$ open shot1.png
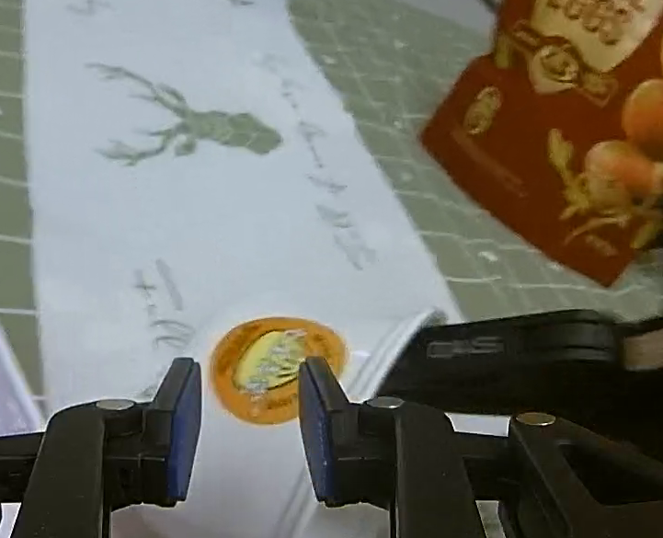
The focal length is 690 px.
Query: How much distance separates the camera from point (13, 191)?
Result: 36.2 centimeters
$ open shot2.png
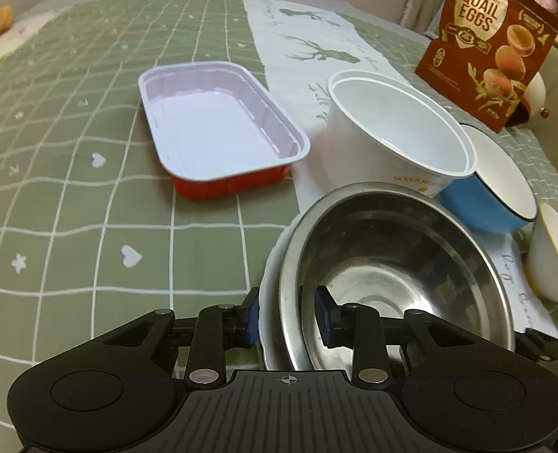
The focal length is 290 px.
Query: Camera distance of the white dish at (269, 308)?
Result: 11.3 centimeters
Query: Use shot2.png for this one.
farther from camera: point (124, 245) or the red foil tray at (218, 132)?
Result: the red foil tray at (218, 132)
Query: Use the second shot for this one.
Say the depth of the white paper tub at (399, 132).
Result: 27.3 centimeters
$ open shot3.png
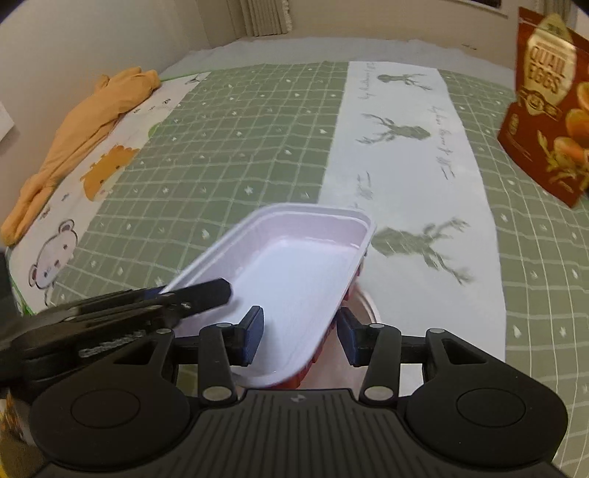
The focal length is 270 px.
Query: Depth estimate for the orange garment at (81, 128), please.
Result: 70.1 centimeters
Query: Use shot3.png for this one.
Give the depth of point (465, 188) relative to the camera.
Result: 41.6 centimeters
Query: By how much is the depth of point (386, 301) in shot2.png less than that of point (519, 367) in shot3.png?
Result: 7.0 centimeters
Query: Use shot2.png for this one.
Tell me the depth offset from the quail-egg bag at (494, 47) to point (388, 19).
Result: 116.1 centimeters
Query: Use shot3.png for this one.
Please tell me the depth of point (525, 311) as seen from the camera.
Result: 28.8 centimeters
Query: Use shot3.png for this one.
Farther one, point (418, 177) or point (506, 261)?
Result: point (418, 177)
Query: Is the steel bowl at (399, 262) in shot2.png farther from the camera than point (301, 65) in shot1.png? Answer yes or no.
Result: no
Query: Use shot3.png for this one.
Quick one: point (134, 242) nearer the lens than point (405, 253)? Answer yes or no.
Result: no
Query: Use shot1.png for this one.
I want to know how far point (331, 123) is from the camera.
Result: 59.5 centimeters
